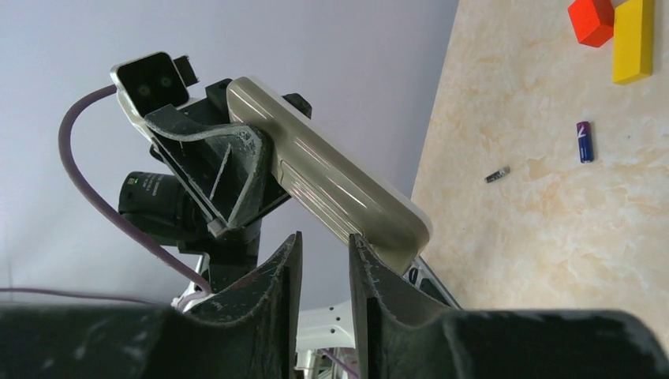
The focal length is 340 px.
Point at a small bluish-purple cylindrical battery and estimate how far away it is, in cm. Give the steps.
Position in the image: (586, 150)
Endpoints: (583, 121), (587, 162)
Apparent size = √((587 − 583)² + (162 − 121)²) = 41 px
Physical size ≈ 4.4 cm
Distance from the camera = focal length × physical size / apparent size = 340 × 4.4 / 41 = 36.5 cm
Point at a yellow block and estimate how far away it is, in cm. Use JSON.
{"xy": [635, 43], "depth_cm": 30.3}
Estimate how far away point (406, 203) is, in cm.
15.0
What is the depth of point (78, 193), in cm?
69.6
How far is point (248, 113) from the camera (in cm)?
17.5
